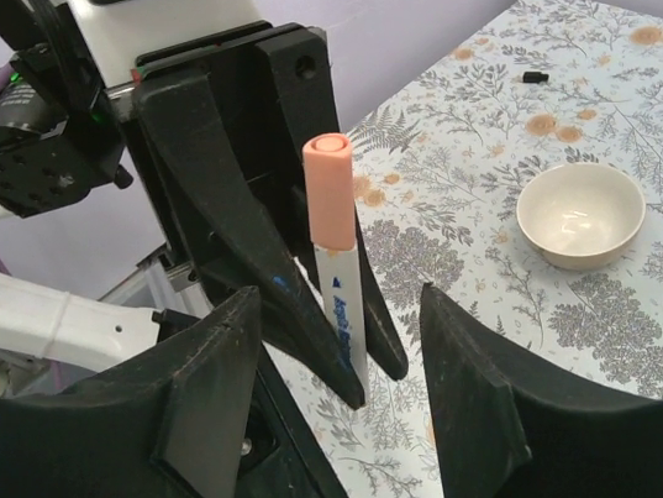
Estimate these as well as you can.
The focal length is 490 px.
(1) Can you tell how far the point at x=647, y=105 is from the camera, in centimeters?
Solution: It's roughly 57.7 centimeters from the lens.
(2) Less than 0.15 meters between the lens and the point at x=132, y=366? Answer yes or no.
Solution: Yes.
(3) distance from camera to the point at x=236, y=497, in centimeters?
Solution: About 51.4 centimeters.
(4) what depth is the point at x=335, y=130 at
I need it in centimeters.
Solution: Estimated at 17.2 centimeters.
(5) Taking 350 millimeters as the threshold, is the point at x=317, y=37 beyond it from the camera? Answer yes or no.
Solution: No.
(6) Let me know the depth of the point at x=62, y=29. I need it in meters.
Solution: It's roughly 0.193 meters from the lens.
